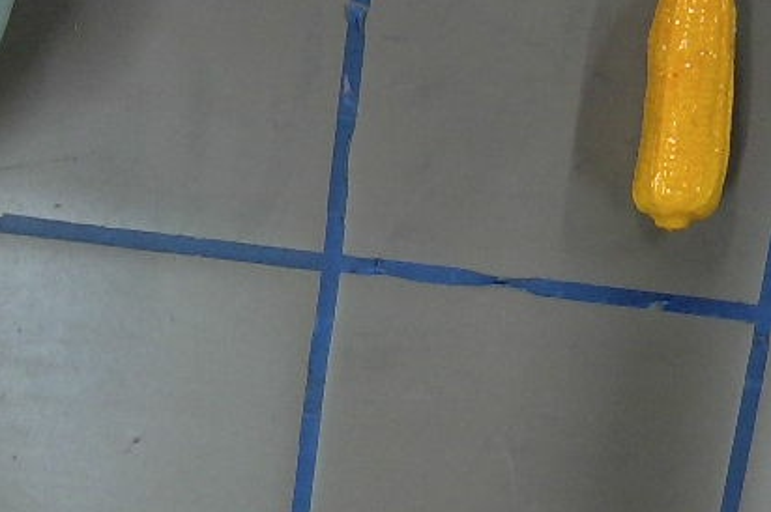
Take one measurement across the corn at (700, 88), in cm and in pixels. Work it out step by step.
Actual size: about 4.1 cm
Endpoints: (647, 83), (733, 92)
Size in the image = sqrt((733 - 647)^2 + (92 - 83)^2) = 86 px
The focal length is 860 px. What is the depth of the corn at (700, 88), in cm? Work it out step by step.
Distance from the camera = focal length * actual size / size in the image = 860 * 4.1 / 86 = 41.0 cm
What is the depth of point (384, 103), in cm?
45.1
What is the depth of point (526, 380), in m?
0.471
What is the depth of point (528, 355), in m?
0.469
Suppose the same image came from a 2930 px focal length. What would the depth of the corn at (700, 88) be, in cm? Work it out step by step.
Distance from the camera = focal length * actual size / size in the image = 2930 * 4.1 / 86 = 139.7 cm
